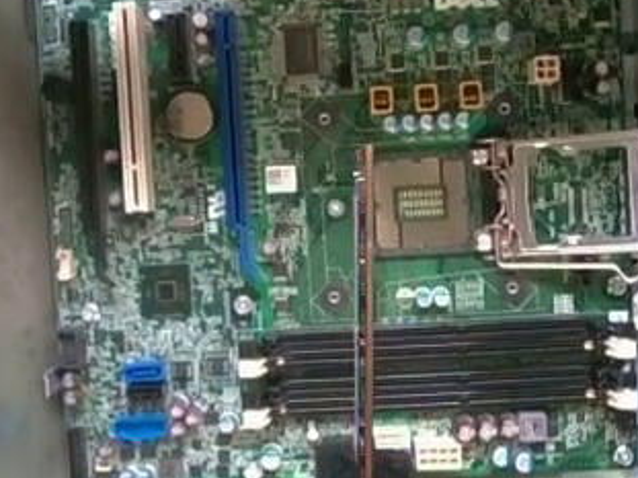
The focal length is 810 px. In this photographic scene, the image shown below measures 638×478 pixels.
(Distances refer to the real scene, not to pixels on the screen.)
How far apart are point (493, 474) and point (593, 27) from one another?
193mm

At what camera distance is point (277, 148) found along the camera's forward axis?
0.343 metres

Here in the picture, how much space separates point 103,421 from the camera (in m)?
0.352

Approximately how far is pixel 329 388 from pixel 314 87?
127 mm

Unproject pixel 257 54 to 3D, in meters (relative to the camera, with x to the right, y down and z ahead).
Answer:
(-0.026, -0.078, 0.340)

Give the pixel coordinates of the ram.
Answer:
[364,316]

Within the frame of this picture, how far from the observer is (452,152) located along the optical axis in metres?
0.337

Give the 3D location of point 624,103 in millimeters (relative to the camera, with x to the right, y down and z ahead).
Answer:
(127, -56, 336)

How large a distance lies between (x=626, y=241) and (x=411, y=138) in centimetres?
9.5

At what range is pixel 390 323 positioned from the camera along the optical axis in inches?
13.63

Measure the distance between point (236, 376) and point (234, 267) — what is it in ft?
0.154

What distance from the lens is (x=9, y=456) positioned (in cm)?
30.2

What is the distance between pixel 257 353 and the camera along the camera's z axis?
0.336 m

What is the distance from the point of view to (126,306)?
13.75 inches

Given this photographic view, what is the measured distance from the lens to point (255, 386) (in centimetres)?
33.6
